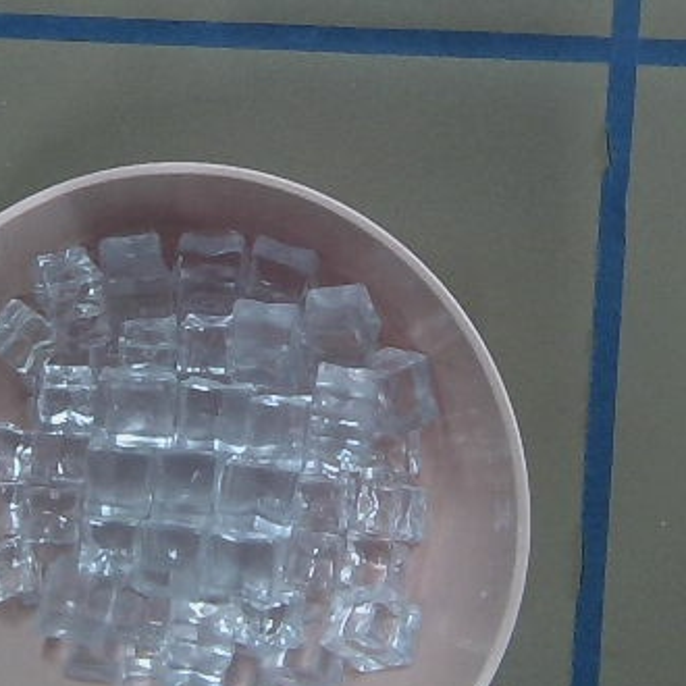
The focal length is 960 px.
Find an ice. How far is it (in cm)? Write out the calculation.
Position in the image: (281, 271)
Opposite edges: (249, 264), (312, 283)
Span in pixels = sqrt((312 - 249)**2 + (283 - 264)**2) = 66 px
Real span ~ 2.3 cm
Distance = focal length * real span / span in pixels = 960 * 2.3 / 66 = 33.5 cm
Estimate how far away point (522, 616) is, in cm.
36.5
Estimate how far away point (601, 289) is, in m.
0.365
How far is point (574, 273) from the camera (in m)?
0.366
